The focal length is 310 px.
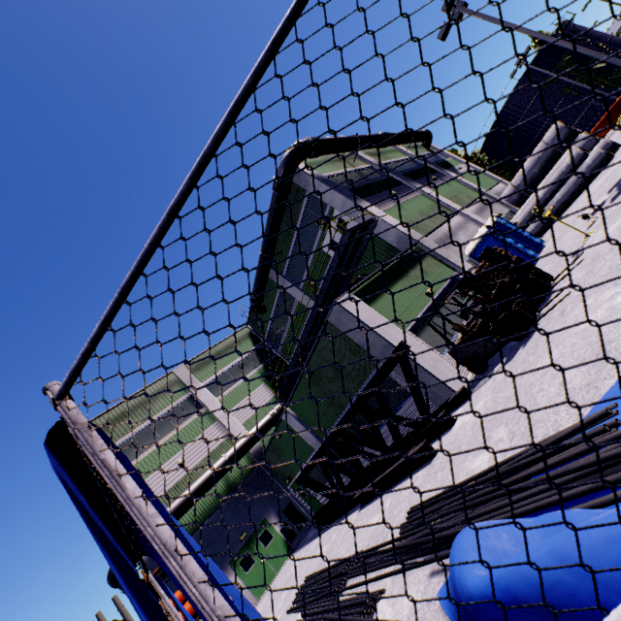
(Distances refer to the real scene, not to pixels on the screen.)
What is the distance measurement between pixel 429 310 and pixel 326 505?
9953mm

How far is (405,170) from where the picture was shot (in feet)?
85.1

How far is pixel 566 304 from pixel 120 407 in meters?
25.3

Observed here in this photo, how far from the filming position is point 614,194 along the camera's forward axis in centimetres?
1055

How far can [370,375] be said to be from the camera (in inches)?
466

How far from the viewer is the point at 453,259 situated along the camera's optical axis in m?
16.1

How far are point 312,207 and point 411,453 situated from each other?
15.9 m

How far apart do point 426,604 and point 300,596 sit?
7938mm

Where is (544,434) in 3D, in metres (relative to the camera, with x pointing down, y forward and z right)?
(1.79, 4.48, 3.38)

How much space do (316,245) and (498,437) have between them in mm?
16998

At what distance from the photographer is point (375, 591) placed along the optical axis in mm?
5570

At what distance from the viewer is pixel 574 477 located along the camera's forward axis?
3.12m

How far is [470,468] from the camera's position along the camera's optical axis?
5824 mm

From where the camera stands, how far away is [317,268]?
71.6ft

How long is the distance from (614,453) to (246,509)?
21617 millimetres

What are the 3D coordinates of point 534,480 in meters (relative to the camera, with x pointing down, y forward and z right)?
(1.92, 3.51, 2.53)

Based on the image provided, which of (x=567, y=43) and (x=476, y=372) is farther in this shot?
(x=567, y=43)

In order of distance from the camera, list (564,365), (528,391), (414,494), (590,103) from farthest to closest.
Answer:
1. (590,103)
2. (414,494)
3. (528,391)
4. (564,365)

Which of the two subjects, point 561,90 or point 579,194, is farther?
point 561,90

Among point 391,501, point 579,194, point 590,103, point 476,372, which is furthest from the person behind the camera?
point 590,103

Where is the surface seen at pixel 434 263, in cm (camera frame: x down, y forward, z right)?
(-238, 1572, 626)

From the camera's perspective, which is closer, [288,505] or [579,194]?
[579,194]

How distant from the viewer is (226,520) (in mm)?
19125
